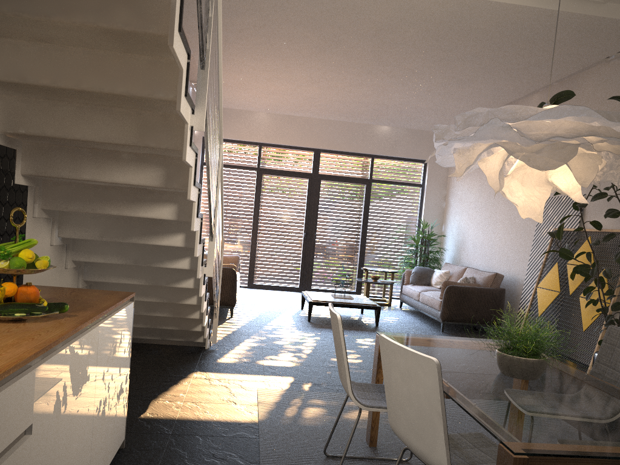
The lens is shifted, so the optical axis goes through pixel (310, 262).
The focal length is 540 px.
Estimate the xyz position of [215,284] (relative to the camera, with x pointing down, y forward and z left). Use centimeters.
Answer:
(20, 475, 84)

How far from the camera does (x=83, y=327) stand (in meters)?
2.06

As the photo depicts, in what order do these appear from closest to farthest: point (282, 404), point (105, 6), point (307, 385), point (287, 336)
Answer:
point (105, 6) → point (282, 404) → point (307, 385) → point (287, 336)

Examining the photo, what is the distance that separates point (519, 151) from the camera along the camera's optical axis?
7.29ft

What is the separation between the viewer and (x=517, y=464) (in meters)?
1.62

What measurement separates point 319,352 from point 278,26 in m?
3.50

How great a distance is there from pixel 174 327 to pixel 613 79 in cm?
549

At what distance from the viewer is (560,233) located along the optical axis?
5.76 m

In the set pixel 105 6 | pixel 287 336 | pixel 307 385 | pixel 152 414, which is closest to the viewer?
pixel 105 6

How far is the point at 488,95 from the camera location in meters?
7.65

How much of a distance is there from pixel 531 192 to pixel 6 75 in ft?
7.43

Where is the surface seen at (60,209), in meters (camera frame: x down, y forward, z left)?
(-0.30, 3.07, 1.43)

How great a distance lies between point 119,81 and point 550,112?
5.65ft

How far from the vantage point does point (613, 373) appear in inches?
118

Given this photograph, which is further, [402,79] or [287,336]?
[402,79]

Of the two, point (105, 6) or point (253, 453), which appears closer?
point (105, 6)

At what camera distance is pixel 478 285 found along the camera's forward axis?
787cm

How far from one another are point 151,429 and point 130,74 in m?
2.14

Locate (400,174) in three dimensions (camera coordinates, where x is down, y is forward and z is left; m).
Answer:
(-1.81, 11.04, -1.86)

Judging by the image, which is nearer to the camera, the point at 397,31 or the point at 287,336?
the point at 397,31

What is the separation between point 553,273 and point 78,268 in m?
5.39

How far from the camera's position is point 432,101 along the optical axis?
27.0 feet

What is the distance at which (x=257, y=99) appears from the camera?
916cm
